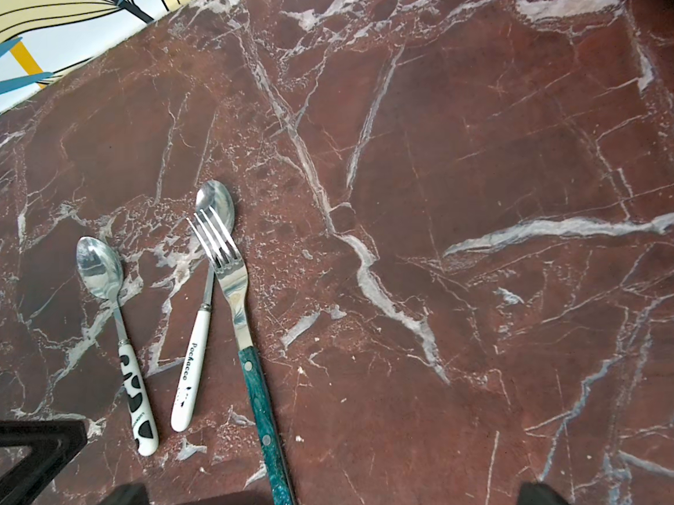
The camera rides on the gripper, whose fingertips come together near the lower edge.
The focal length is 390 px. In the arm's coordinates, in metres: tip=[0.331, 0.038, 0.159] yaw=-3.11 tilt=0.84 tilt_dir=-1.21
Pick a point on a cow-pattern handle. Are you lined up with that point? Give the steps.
Cow-pattern handle: at (146, 437)
Spot straight below the gripper: (416, 456)
Gap right in the image ≈ -0.186 m
Gap up in the image ≈ 0.006 m
Image right, in the arm's axes = (cos(yaw), sin(yaw)) = (cos(-3.11), sin(-3.11)) = (-1.000, -0.032)
Image up, in the arm's axes = (-sin(yaw), cos(yaw)) = (0.032, -1.000)
Move = gap right * image right + gap up * image up = -0.186 * (-1.000, -0.032) + 0.006 * (0.032, -1.000) = (0.186, 0.000) m
New position = tip + move = (0.331, 0.038) + (0.186, 0.000) = (0.517, 0.038) m
Distance to move = sqrt(0.186^2 + 0.000^2) = 0.186 m
Lined up (within 0.02 m)? 0.186 >= 0.02, so no
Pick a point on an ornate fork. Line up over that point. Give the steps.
Ornate fork: at (208, 226)
Spot straight below the gripper: (416, 456)
Gap right in the image ≈ -0.145 m
Gap up in the image ≈ 0.148 m
Image right, in the arm's axes = (cos(yaw), sin(yaw)) = (cos(-3.11), sin(-3.11)) = (-1.000, -0.032)
Image up, in the arm's axes = (-sin(yaw), cos(yaw)) = (0.032, -1.000)
Move = gap right * image right + gap up * image up = -0.145 * (-1.000, -0.032) + 0.148 * (0.032, -1.000) = (0.150, -0.143) m
New position = tip + move = (0.331, 0.038) + (0.150, -0.143) = (0.481, -0.105) m
Distance to move = sqrt(0.150^2 + (-0.143)^2) = 0.207 m
Already lined up (within 0.02 m)? 0.207 >= 0.02, so no
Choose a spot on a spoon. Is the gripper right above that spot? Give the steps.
Spoon: at (96, 258)
Spot straight below the gripper: (416, 456)
Gap right in the image ≈ -0.252 m
Gap up in the image ≈ 0.135 m
Image right, in the arm's axes = (cos(yaw), sin(yaw)) = (cos(-3.11), sin(-3.11)) = (-1.000, -0.032)
Image up, in the arm's axes = (-sin(yaw), cos(yaw)) = (0.032, -1.000)
Move = gap right * image right + gap up * image up = -0.252 * (-1.000, -0.032) + 0.135 * (0.032, -1.000) = (0.256, -0.127) m
New position = tip + move = (0.331, 0.038) + (0.256, -0.127) = (0.587, -0.089) m
Distance to move = sqrt(0.256^2 + (-0.127)^2) = 0.286 m
Lined up (within 0.02 m)? 0.286 >= 0.02, so no
